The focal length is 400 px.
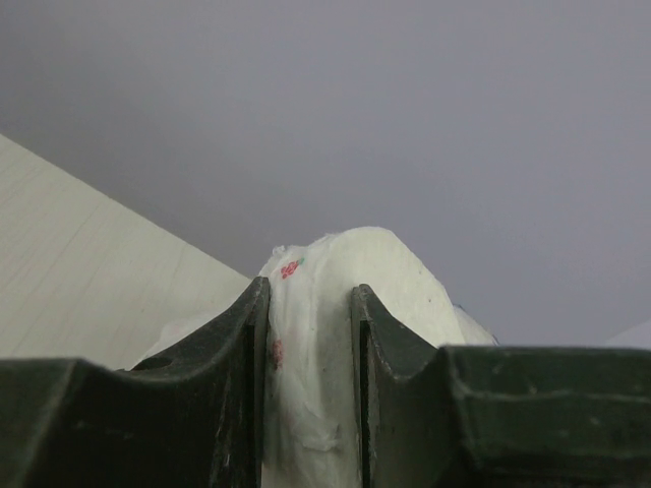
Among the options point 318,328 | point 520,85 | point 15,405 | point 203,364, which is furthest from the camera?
point 520,85

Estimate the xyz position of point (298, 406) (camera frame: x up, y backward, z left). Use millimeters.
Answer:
(-47, -113, 10)

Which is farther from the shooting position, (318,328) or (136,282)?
(136,282)

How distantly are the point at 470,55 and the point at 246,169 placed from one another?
210 mm

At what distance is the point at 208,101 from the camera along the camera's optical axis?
32.1cm

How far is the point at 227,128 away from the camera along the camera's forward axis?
337mm

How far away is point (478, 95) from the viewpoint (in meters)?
0.336

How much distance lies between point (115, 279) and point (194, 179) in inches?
5.63

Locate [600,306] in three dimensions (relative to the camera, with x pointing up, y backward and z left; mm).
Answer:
(-81, -493, -333)

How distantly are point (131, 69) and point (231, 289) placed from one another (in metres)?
0.184

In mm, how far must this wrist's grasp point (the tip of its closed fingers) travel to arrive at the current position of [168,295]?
157

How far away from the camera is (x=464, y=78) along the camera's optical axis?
0.327 m

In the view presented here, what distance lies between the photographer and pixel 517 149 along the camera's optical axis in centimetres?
36.8

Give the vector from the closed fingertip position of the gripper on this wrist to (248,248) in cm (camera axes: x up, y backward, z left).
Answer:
(0.9, -26.6, 8.4)

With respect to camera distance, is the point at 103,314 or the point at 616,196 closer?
the point at 103,314

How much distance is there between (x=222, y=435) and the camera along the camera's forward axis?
6.8 centimetres

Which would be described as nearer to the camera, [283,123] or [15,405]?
[15,405]

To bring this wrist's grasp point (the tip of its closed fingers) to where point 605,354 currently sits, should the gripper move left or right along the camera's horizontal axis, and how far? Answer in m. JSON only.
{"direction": "right", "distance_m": 0.027}

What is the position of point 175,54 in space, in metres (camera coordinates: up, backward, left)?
(0.140, -0.298, 0.119)

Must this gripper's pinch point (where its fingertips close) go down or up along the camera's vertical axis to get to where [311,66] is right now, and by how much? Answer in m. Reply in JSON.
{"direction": "up", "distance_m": 0.155}

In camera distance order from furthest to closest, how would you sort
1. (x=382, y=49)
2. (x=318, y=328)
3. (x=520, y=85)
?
(x=520, y=85), (x=382, y=49), (x=318, y=328)

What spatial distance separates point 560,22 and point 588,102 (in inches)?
3.04

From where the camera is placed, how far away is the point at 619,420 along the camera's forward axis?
32mm

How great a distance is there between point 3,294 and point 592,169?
462 millimetres

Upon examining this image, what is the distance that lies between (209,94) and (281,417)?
27.7 cm

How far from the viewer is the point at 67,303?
212mm

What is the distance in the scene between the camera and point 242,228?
39.9 centimetres
